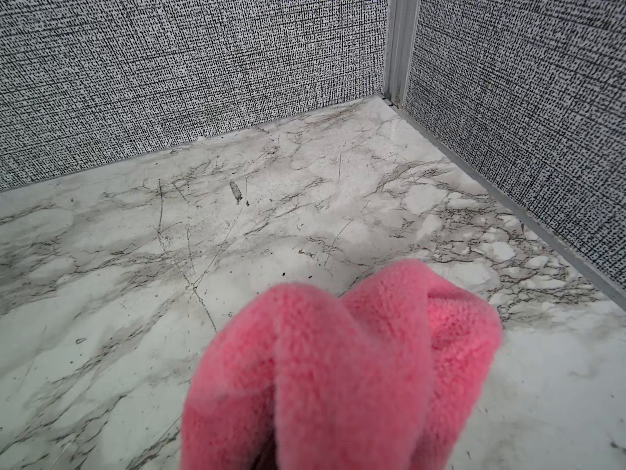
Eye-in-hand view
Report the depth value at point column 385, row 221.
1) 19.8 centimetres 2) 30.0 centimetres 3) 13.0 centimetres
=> 2) 30.0 centimetres
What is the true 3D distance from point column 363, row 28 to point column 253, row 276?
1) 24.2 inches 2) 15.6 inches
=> 2) 15.6 inches
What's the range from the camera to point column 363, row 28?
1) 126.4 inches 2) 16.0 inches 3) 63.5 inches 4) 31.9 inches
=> 2) 16.0 inches
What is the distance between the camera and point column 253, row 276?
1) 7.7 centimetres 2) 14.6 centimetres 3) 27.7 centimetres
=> 3) 27.7 centimetres
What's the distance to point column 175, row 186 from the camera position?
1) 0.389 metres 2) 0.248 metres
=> 1) 0.389 metres
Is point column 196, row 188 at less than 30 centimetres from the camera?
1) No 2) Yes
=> 1) No
